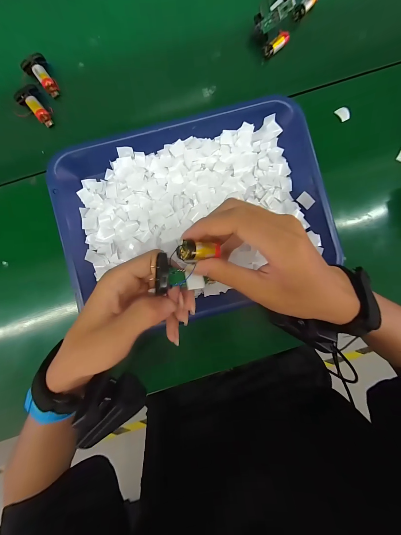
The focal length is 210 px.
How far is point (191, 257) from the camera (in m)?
0.150
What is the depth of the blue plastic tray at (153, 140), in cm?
27.1
